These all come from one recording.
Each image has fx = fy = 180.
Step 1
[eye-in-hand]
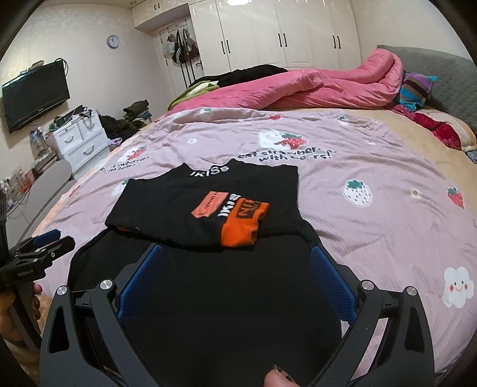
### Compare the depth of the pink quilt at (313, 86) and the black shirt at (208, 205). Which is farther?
pink quilt

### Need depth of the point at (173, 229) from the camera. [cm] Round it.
28

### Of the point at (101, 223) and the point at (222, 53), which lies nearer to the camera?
point at (101, 223)

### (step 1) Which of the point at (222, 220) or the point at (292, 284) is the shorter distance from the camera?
point at (292, 284)

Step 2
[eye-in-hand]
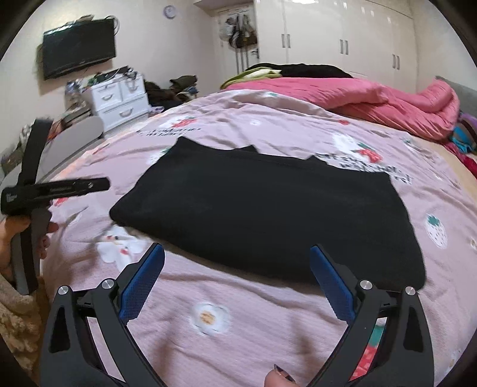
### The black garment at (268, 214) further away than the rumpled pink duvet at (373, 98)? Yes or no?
No.

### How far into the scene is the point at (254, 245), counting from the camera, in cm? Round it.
18

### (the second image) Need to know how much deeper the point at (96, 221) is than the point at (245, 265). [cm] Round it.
5

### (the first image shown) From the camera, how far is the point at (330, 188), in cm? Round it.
31

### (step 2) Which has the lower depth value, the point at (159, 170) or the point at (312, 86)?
point at (159, 170)

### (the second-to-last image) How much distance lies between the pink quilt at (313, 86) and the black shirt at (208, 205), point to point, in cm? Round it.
94

